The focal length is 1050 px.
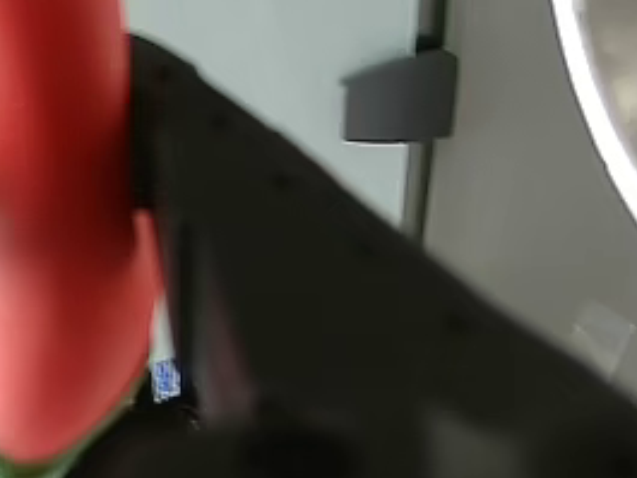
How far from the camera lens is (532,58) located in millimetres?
517

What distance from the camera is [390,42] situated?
57.3 centimetres

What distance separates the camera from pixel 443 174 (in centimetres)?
62.5

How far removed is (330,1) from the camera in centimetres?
54.4

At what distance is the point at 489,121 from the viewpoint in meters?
0.57

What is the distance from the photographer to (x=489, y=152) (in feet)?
1.88

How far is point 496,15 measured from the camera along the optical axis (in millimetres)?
535

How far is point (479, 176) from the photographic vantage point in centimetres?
58.7
